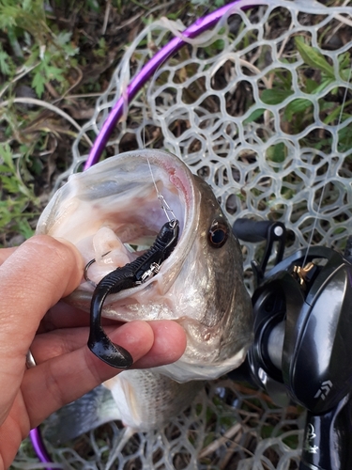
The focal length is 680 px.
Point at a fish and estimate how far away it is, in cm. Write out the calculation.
Pixel: (177, 283)
Edge pixels: (115, 155), (200, 386)
Size in the image = sqrt((200 - 115)**2 + (386 - 155)**2) = 246 px
Actual size ~ 10.6 cm
Distance = focal length * actual size / size in the image = 680 * 10.6 / 246 = 29.3 cm
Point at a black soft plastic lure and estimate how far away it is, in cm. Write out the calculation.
Pixel: (124, 283)
Edge pixels: (94, 352), (173, 219)
Size in the image = sqrt((173 - 94)**2 + (352 - 219)**2) = 155 px
Actual size ~ 6.1 cm
Distance = focal length * actual size / size in the image = 680 * 6.1 / 155 = 26.8 cm
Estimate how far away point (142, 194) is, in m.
0.297
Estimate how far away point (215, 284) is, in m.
0.294
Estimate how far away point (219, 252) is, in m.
0.294
